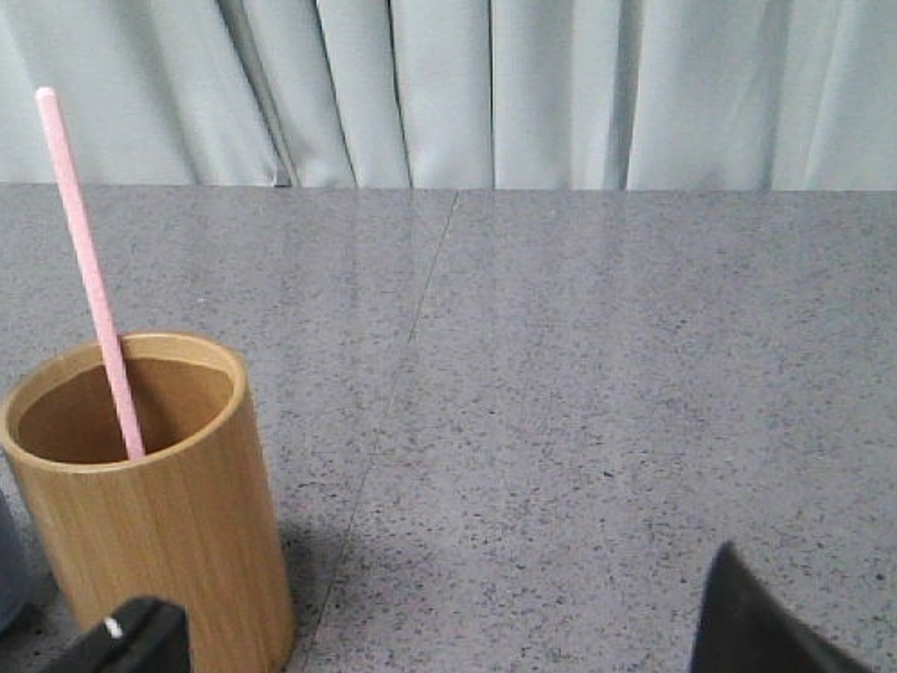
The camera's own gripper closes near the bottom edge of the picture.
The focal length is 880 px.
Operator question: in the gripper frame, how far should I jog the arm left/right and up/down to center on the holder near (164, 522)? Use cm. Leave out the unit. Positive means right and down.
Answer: (-8.5, 6.2)
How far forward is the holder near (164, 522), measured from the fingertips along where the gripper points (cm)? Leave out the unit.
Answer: 15.5
